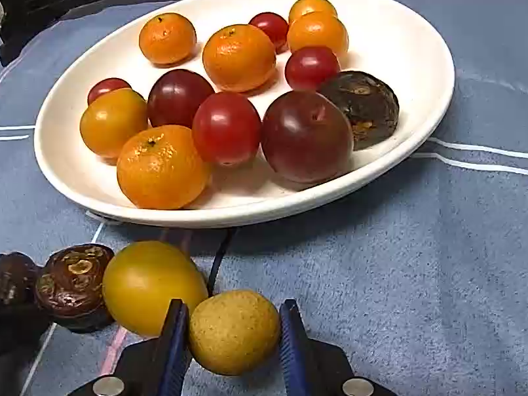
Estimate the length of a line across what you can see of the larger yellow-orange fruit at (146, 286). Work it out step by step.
True size ≈ 3.7 cm
Edges: (110, 313), (188, 256)
Apparent size = sqrt((188 - 110)^2 + (313 - 256)^2) = 97 px
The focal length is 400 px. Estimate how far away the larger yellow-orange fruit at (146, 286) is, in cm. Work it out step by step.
Depth = focal length * true size / apparent size = 400 * 3.7 / 97 = 15.3 cm
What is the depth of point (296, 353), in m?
0.093
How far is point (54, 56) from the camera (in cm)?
39.4
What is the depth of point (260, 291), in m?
0.160
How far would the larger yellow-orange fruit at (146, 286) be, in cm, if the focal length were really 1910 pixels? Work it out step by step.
Depth = focal length * true size / apparent size = 1910 * 3.7 / 97 = 72.9 cm
